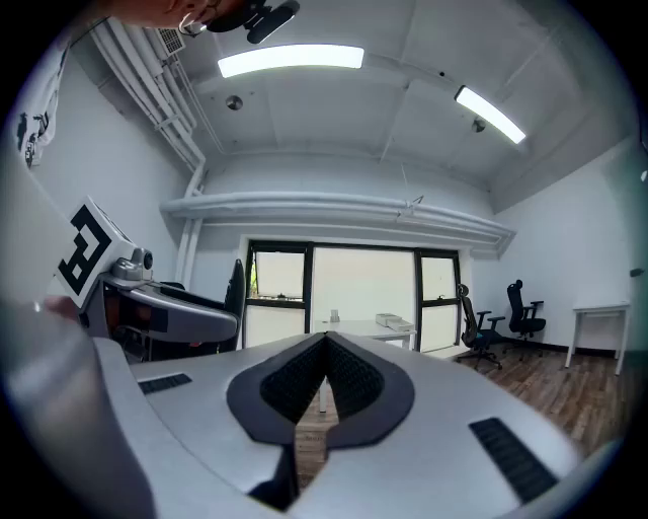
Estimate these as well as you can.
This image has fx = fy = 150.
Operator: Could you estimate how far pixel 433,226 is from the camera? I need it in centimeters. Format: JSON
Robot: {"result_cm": 199.5}
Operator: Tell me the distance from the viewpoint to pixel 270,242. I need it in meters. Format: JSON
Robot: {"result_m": 2.128}
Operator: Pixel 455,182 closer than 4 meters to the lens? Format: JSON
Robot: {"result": true}
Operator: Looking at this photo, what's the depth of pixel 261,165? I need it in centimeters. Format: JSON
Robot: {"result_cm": 190.8}
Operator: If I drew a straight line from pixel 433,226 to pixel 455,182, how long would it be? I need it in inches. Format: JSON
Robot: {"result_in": 45.1}
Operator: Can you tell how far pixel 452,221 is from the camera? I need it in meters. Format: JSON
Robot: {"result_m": 1.713}
